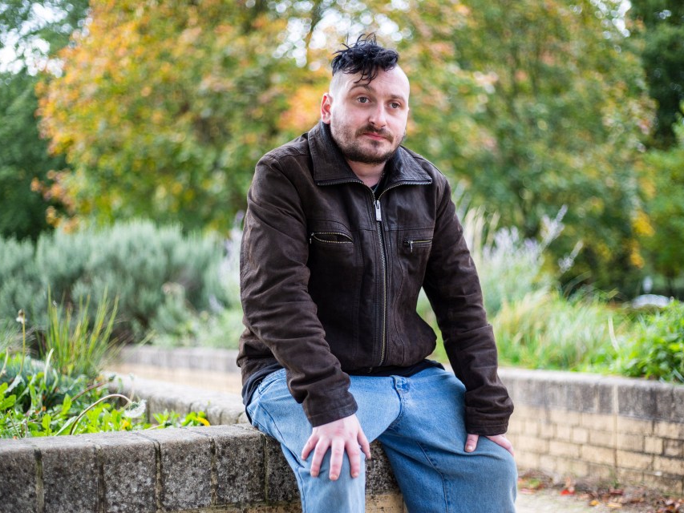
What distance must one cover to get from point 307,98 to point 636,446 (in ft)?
22.2

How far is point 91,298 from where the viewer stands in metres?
7.89

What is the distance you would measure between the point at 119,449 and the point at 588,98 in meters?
13.5

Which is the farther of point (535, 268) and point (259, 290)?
point (535, 268)

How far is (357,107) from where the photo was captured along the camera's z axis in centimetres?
247

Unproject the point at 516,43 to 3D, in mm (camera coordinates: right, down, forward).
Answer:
(3303, -4041, 14466)

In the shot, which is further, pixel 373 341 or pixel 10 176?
pixel 10 176

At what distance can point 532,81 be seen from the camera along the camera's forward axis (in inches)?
585

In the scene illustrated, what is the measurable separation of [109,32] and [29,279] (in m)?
4.11

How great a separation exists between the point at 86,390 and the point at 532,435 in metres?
2.74

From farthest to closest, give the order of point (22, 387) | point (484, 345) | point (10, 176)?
point (10, 176)
point (22, 387)
point (484, 345)

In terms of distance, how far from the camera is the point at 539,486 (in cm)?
431

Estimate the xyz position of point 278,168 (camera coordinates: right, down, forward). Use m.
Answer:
(-0.20, -0.28, 2.41)

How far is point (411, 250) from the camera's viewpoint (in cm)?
249

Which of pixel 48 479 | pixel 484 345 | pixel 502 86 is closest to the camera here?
pixel 48 479

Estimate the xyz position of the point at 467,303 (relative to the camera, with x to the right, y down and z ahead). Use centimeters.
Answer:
(42, 16, 259)

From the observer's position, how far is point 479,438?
2403 mm

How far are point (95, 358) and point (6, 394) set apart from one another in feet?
2.26

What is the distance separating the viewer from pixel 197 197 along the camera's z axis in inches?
469

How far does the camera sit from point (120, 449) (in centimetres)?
220

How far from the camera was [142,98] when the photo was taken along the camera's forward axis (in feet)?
35.5

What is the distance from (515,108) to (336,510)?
1314 cm

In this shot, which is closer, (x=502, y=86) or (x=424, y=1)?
(x=424, y=1)
